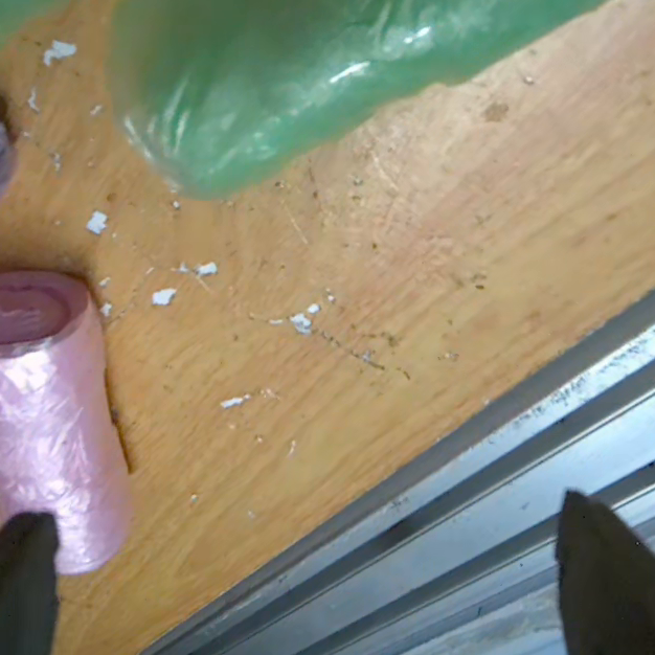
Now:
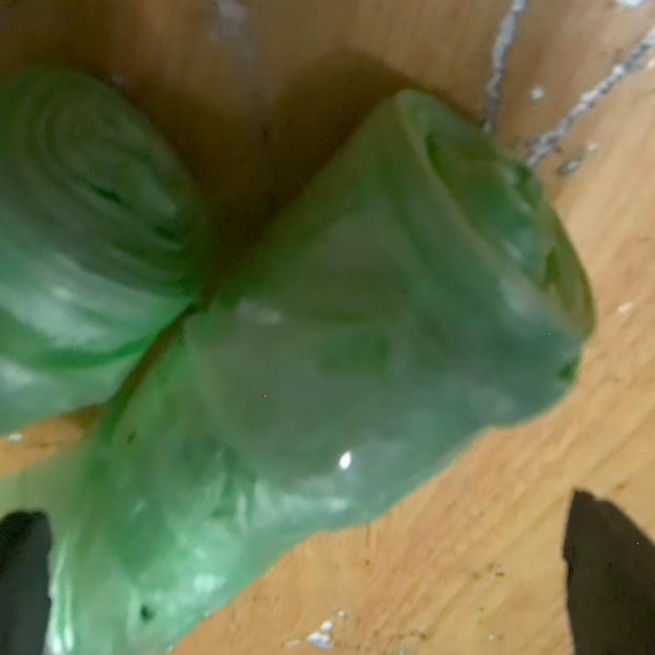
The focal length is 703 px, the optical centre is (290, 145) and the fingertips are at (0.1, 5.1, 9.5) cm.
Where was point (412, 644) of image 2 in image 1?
[379, 346]
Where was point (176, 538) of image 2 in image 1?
[313, 42]
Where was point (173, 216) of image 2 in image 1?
out of view
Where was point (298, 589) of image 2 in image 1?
[304, 261]
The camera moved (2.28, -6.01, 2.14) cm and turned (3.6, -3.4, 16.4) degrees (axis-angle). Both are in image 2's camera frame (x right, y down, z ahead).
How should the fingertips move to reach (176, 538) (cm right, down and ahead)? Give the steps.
Match in image 1: (313, 42)
Lens distortion: small
Without the rotation = (313, 42) rotated by (-3.6, 3.4, -16.4) degrees = (330, 78)
Shift in y = 78 - 538 = -460 px
Pixels from centre = 78 - 145 = -67 px
Depth = (focal length · move down - pixels from centre · move ahead) / shift = (703 · (-6.01) - (-67) · 2.14) / (-460) = (-4225.03 - (-143.38)) / (-460) = -4081.65 / (-460) = 8.9 cm
Right of the camera ≈ -1.5 cm
Down from the camera ≈ 4.6 cm
Offset = (right, down, depth) - fingertips = (-1.5, 4.6, 8.9) - (0.1, 5.1, 9.5) = (-1.6, -0.5, -0.6) cm
If I closed now, would that point be between the fingertips? yes
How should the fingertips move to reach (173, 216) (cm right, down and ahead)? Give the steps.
Match in image 1: out of view, so can't triangulate
Depth ≈ 9.0 cm
Right of the camera = (x - centre x) · depth / focal length = (173 - 290) · 9.0 / 703 = -1.5 cm
Down from the camera = (y - centre y) · depth / focal length = (216 - 145) · 9.0 / 703 = 0.9 cm
Offset = (right, down, depth) - fingertips = (-1.5, 0.9, 9.0) - (0.1, 5.1, 9.5) = (-1.6, -4.2, -0.5) cm
If I closed now, would that point be between the fingertips? no
